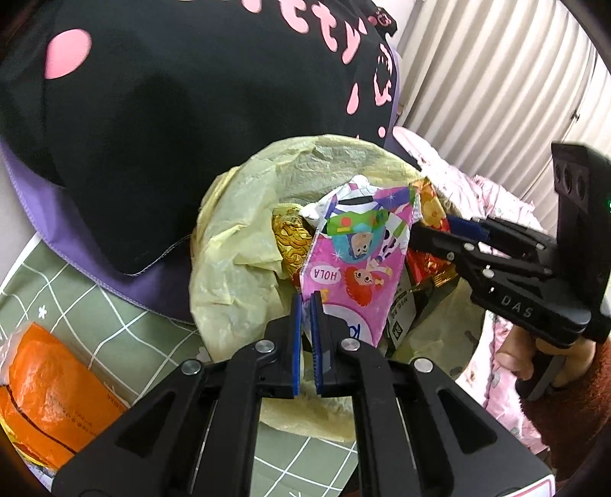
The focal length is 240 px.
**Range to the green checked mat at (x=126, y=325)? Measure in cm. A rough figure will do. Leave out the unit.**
15

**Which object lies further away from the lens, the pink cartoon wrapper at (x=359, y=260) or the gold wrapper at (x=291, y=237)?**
gold wrapper

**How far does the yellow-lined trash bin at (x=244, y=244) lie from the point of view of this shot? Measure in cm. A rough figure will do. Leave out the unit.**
13

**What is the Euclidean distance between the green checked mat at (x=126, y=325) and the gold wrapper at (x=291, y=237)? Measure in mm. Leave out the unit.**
159

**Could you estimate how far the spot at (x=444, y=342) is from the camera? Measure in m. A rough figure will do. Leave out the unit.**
0.13

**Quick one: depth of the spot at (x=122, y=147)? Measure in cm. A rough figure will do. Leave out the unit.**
10

